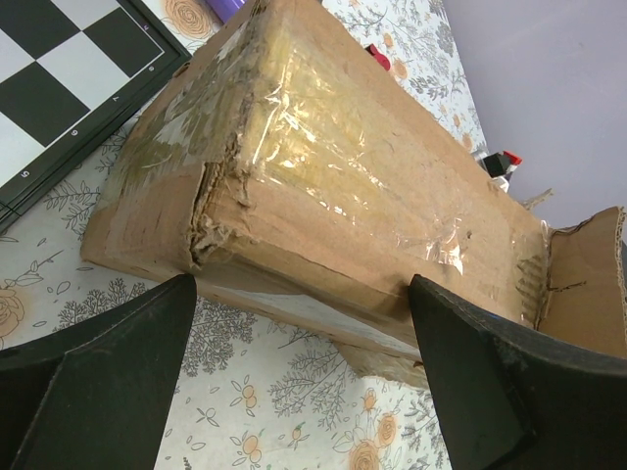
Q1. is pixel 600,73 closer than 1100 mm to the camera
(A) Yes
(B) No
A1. (A)

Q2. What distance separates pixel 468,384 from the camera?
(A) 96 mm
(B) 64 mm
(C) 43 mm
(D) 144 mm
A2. (A)

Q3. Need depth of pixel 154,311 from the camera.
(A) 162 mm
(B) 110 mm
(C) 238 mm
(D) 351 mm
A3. (B)

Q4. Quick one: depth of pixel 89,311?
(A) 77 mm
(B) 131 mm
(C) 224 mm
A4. (C)

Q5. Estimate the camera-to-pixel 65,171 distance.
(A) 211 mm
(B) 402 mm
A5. (A)

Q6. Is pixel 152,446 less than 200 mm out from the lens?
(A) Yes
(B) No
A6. (A)

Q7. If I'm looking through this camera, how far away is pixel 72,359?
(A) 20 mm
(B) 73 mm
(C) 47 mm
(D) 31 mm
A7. (B)

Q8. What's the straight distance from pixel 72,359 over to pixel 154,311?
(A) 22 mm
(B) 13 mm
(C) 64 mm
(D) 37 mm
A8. (D)

